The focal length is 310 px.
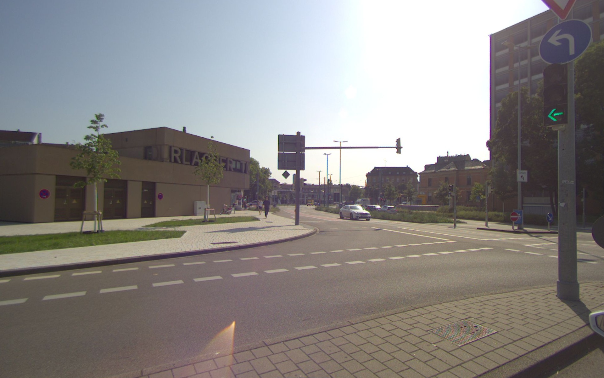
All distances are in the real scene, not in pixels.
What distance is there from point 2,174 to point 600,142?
5128 centimetres

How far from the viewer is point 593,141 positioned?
107ft

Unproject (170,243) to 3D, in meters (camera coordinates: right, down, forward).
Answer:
(-4.39, 1.63, 10.15)

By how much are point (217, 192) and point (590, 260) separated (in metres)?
30.2

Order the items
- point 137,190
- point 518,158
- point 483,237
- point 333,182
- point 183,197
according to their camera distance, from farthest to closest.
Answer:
point 333,182, point 518,158, point 183,197, point 137,190, point 483,237

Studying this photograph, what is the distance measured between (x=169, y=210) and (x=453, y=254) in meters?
24.7

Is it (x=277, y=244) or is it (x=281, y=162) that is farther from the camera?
(x=281, y=162)

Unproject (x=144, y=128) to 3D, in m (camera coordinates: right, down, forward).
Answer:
(-14.32, -5.38, 27.68)

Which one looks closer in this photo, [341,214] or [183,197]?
[183,197]

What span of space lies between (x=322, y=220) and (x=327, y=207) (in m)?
34.8

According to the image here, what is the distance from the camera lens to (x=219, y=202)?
33.5m

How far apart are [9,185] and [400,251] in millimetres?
23787

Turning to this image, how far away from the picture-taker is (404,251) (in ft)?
30.1

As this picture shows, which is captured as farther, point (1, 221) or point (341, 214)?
point (341, 214)

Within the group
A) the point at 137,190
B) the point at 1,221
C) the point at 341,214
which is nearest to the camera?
the point at 1,221

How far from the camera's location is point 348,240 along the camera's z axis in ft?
38.2

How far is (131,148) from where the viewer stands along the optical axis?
2830 cm

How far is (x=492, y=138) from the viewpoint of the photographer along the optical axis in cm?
4173

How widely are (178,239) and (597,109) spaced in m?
41.7

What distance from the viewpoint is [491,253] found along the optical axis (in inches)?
351

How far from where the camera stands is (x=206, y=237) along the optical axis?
1232 centimetres

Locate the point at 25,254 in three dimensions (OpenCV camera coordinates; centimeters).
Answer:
(-699, 153, 776)

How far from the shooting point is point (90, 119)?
1476cm
